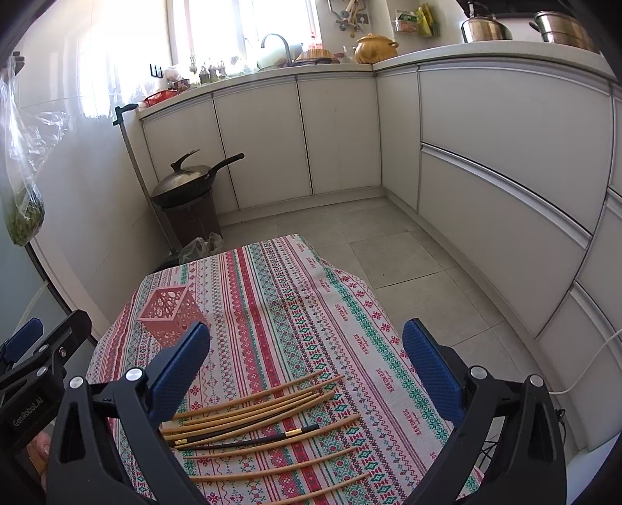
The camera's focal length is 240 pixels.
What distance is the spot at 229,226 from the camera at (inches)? 51.6
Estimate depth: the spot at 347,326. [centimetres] 36.9
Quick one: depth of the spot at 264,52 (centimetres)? 106.5
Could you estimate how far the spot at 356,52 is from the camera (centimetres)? 89.6
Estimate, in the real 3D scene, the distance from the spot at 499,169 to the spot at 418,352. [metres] 0.655
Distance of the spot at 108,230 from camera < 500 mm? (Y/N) N
